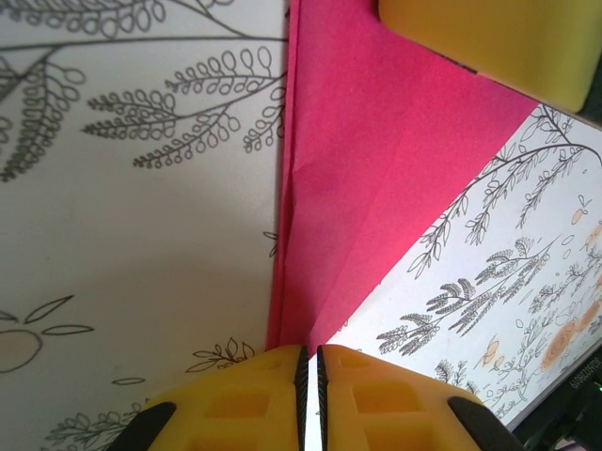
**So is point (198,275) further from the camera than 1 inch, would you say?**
Yes

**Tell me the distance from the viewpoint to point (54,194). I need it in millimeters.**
52

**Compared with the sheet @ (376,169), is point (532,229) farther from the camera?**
Yes

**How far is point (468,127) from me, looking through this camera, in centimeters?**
9.7

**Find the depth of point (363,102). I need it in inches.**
2.9

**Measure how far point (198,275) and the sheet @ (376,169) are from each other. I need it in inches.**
1.8

